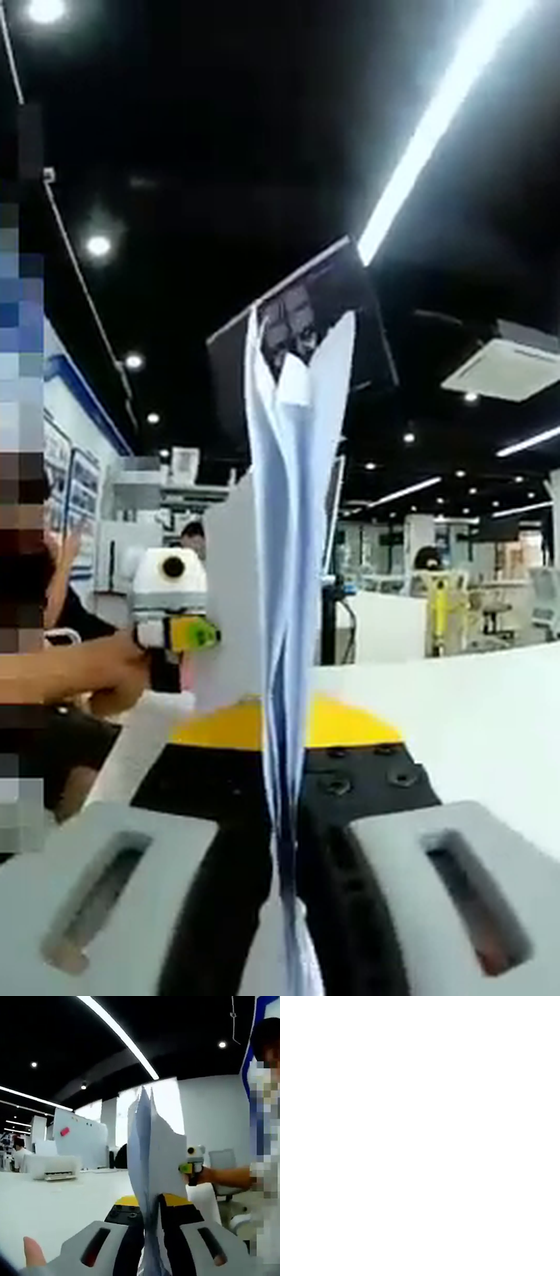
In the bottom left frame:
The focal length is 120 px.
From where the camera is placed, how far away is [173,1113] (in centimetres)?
268.3

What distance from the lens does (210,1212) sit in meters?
0.224

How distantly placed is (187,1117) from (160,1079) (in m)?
1.274

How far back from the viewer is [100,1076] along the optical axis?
283.1 cm

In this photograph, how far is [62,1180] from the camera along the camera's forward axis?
2.056 feet

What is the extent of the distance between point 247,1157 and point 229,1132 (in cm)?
67.2

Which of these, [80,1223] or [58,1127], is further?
[58,1127]

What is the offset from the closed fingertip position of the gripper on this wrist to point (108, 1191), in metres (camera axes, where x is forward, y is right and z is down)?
(0.371, -0.149, 0.194)

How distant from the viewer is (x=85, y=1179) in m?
0.737

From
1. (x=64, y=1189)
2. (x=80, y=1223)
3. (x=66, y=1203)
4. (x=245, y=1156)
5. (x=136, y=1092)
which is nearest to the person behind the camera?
(x=80, y=1223)

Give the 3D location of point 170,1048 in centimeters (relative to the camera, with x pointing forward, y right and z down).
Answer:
(198.7, 57.5, -180.2)

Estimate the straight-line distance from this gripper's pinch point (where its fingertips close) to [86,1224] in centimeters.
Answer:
21.7

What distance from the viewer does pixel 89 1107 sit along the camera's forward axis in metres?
4.170

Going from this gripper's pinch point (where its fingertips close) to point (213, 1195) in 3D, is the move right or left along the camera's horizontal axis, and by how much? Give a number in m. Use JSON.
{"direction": "right", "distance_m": 0.244}

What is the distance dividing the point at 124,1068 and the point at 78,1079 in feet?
4.304

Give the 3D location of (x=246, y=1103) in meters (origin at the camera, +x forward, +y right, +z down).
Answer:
(1.843, 2.288, -0.720)

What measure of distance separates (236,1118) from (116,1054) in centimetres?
287.0

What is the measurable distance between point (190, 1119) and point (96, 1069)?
8.168ft

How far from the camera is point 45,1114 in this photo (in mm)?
4248

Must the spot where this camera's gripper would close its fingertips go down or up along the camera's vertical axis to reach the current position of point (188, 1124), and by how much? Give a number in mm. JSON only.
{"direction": "up", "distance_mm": 296}

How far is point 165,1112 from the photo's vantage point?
2.772 meters

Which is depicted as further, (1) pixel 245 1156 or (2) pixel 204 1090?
(2) pixel 204 1090

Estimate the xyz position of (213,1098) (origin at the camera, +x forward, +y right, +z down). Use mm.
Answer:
(2251, 1603, -837)

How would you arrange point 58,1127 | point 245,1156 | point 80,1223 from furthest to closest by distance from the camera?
1. point 245,1156
2. point 58,1127
3. point 80,1223

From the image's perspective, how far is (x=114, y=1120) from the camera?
3.483m

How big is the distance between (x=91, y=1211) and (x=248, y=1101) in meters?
3.088

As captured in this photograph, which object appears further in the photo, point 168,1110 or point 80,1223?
point 168,1110
